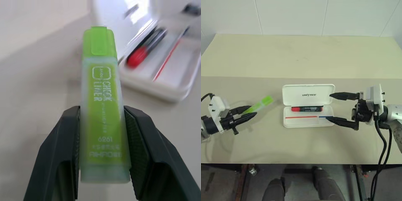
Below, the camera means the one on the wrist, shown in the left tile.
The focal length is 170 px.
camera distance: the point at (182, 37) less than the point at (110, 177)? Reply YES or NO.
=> NO.
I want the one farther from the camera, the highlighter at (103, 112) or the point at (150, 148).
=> highlighter at (103, 112)
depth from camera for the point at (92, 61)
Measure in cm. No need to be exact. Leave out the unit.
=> 11
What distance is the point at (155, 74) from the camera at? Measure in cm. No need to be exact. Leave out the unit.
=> 22
